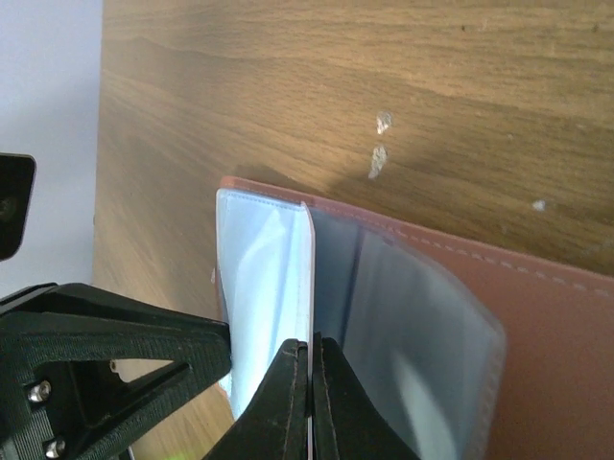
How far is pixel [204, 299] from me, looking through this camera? 20.3 cm from the camera.
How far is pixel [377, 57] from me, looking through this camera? 10.5 cm from the camera.
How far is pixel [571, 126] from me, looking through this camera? 6.9 cm from the camera.
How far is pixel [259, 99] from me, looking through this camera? 15.5 cm from the camera.
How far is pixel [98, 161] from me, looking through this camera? 44.0 cm from the camera.
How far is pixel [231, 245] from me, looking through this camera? 15.8 cm from the camera.
